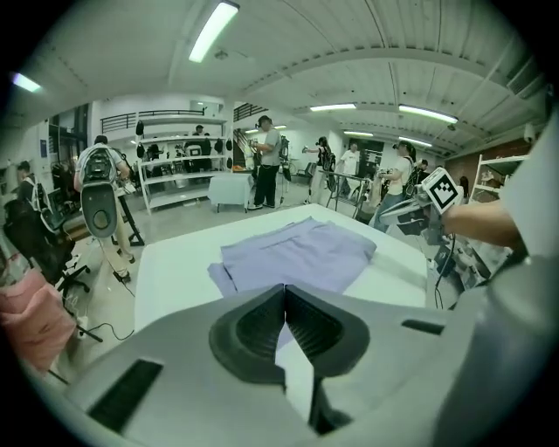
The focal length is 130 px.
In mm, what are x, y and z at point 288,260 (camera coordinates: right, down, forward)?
(17, 98, 310)

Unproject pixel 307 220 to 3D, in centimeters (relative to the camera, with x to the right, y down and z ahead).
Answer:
(9.8, 0.1, 48.8)

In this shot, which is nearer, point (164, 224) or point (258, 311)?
point (258, 311)

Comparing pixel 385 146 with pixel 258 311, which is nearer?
pixel 258 311

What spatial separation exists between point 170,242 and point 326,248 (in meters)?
0.47

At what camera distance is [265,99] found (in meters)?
3.09

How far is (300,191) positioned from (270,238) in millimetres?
3963

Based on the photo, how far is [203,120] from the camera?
2.24 metres

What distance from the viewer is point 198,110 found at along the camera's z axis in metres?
5.81

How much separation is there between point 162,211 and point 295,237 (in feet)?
9.91

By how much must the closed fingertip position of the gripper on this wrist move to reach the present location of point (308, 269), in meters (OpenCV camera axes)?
(0.054, 0.060, 0.178)

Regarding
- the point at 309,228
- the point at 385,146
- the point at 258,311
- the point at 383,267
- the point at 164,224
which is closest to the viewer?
the point at 258,311

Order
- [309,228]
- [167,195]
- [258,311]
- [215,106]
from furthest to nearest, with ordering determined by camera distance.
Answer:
[215,106]
[167,195]
[309,228]
[258,311]

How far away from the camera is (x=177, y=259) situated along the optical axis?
0.28 meters

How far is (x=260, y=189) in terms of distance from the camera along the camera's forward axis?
246.9 centimetres

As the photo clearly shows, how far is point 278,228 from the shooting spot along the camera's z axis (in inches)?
17.76

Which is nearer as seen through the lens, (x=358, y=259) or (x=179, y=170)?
(x=358, y=259)

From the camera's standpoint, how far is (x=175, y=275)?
236 millimetres

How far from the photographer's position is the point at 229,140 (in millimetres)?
2598

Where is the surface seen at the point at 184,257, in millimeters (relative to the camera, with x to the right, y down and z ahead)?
(-251, 96, 290)

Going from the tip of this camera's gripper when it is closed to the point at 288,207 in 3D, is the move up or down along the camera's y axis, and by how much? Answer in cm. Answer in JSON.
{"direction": "up", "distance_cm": 33.5}

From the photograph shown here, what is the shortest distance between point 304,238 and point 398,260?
32.1cm

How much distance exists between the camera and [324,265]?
30.4 centimetres

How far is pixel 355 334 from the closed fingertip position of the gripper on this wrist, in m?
0.07

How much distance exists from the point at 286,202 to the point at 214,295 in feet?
9.62

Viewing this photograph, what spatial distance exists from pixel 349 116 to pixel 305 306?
5.70m

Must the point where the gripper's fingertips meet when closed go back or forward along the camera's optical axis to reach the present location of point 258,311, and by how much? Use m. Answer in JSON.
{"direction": "back", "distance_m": 0.030}
